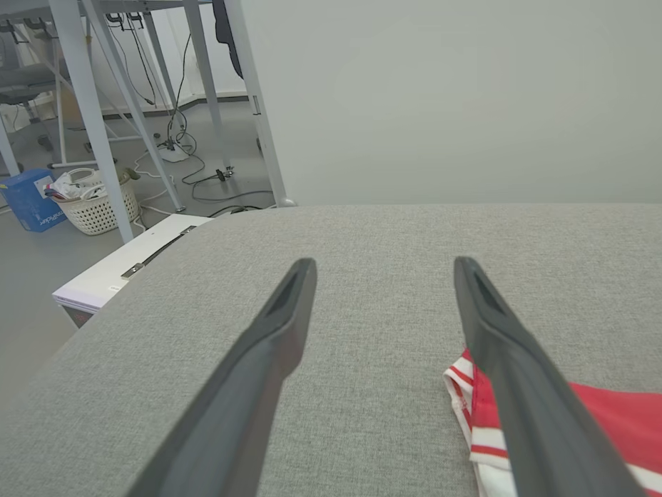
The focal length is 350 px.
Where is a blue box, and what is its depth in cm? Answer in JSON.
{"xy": [36, 209], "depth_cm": 133.1}
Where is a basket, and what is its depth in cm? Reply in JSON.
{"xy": [90, 213], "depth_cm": 122.5}
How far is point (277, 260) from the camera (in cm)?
36.4
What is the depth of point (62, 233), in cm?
136.6
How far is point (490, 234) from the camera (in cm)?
36.6
